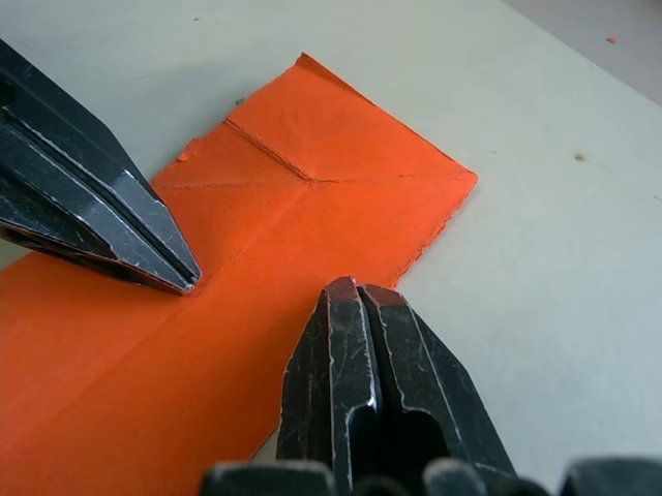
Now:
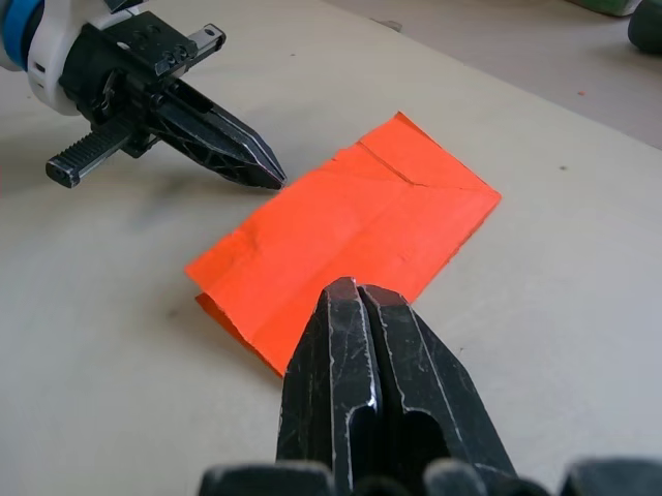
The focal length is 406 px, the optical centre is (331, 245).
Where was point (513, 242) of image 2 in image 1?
[488, 289]
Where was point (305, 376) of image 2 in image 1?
on the gripper
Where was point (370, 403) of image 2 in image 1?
on the gripper
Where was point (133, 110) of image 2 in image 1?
out of view
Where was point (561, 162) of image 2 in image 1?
[575, 149]
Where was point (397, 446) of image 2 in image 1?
on the gripper
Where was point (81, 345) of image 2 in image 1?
out of view
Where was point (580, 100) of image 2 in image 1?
[609, 52]
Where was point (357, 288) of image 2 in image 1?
on the gripper
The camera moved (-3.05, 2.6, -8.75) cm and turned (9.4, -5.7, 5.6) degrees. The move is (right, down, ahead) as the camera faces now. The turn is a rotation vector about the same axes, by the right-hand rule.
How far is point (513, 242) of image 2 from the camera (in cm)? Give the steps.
Same point in image 1: (488, 289)
Lens distortion: small
Corrected for the turn = (488, 289) rotated by (-9.4, 5.7, -5.6) degrees = (549, 343)
Disparity in y = 343 − 242 = 101 px
Pixels from centre = 343 − 245 = 98 px
Depth = (focal length × move down − pixels from centre × move ahead) ÷ disparity = (406 × 2.6 − 98 × (-8.75)) ÷ 101 = (1055.6 − (-857.5)) ÷ 101 = 1913.1 ÷ 101 = 18.9 cm
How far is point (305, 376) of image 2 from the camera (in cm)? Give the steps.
Same point in image 1: it moves with the camera, so can't triangulate
Depth by eye ≈ 6.5 cm
